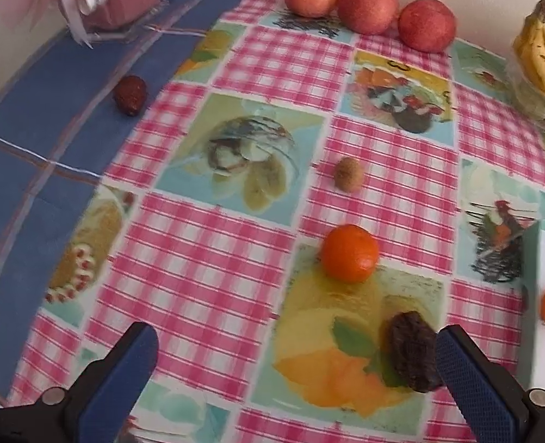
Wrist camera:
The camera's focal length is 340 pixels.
Q: What is the depth value of the loose mandarin at pixel <351, 252>?
A: 20.4 cm
Q: Tell me the distance from the camera to the spot at pixel <354, 122>.
A: 28.9 cm
Q: Say the depth of the dark wrinkled fruit at pixel <413, 358>.
A: 17.8 cm
Q: In the actual world, the loose mandarin at pixel <351, 252> is how far from the dark wrinkled fruit at pixel <413, 358>?
A: 7.8 cm
Q: Estimate depth: the spot at pixel <147, 265>.
A: 22.8 cm
Q: In this picture, how far from the camera is the spot at pixel <283, 403>?
A: 18.7 cm
